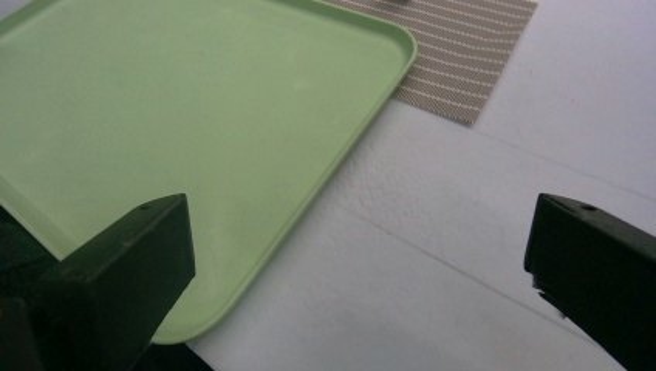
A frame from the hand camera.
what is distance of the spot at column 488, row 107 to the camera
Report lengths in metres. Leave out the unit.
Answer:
0.229
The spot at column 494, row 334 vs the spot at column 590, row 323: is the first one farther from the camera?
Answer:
Yes.
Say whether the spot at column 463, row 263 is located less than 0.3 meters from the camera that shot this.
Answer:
Yes.
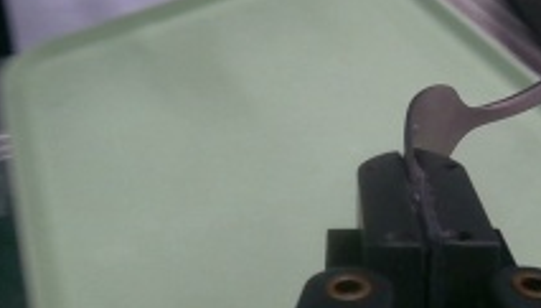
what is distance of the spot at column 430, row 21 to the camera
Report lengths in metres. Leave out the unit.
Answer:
0.350
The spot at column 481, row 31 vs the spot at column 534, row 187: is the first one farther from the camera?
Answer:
Yes.
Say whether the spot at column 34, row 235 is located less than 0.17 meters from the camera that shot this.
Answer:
No.
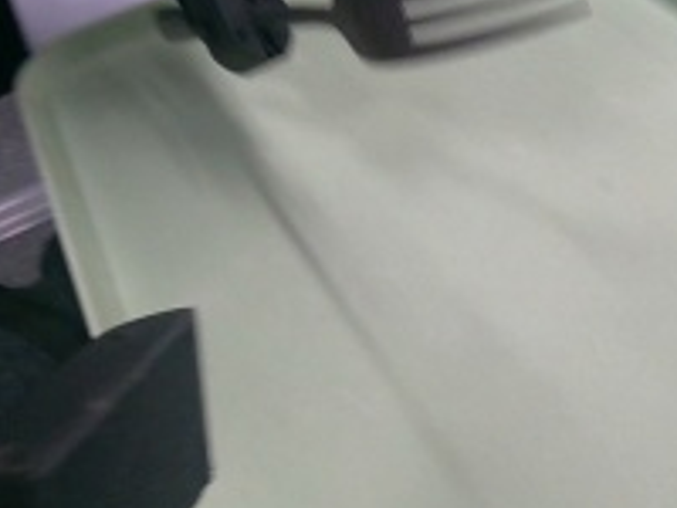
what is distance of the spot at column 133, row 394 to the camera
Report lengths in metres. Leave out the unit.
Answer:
0.078
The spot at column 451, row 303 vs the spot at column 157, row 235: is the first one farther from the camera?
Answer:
No.
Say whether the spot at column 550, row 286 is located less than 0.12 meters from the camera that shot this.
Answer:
No.
